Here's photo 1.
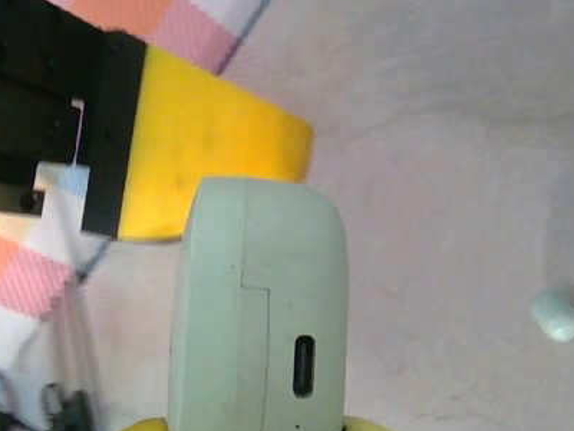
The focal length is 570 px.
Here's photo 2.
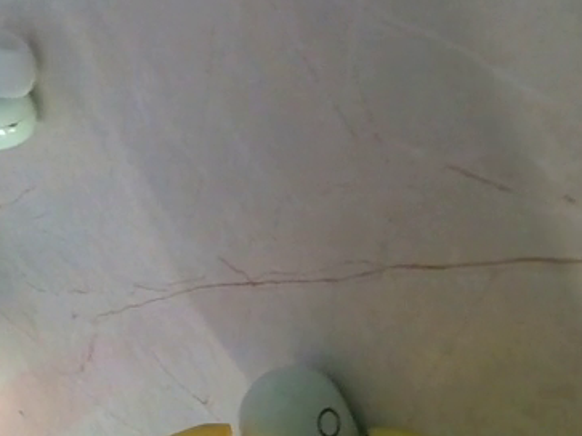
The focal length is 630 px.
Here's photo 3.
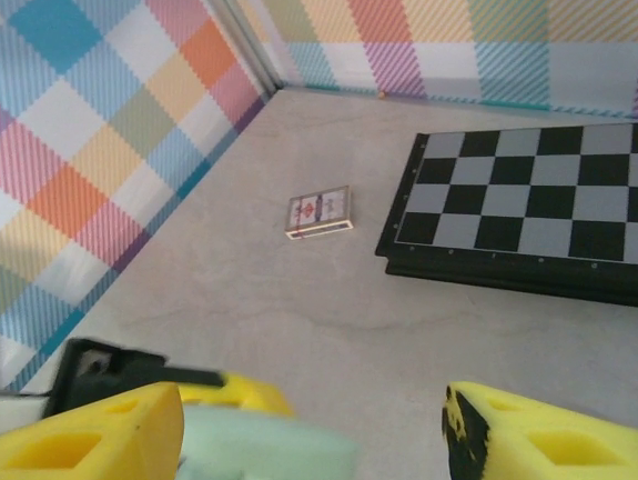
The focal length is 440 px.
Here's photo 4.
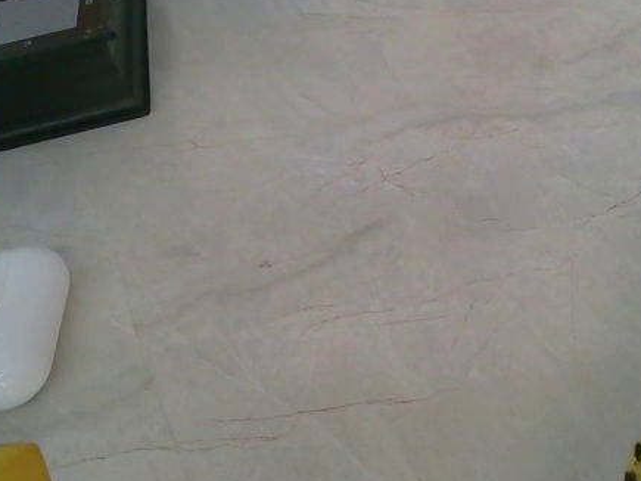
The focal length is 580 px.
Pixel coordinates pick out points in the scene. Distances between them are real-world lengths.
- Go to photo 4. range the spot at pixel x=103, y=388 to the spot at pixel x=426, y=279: 11.1 centimeters
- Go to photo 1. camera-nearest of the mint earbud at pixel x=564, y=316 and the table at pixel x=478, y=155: The mint earbud
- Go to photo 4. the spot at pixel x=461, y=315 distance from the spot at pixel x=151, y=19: 25.5 centimeters
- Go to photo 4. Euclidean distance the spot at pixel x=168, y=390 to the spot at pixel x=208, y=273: 4.5 centimeters
